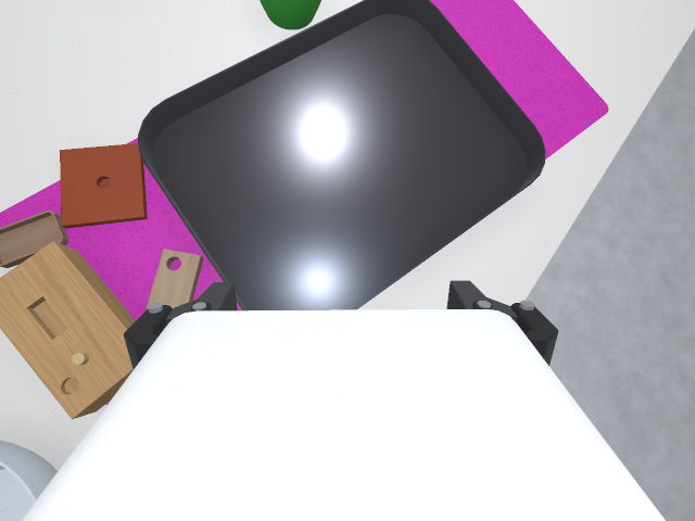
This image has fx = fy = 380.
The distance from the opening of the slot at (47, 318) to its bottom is 9 mm.
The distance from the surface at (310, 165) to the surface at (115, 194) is 208 mm.
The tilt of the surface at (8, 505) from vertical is 90 deg.
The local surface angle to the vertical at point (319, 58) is 90 deg.
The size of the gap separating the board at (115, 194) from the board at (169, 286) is 42 mm.
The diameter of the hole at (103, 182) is 14 mm.
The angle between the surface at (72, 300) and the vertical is 90 deg.
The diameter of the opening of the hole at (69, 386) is 14 mm.
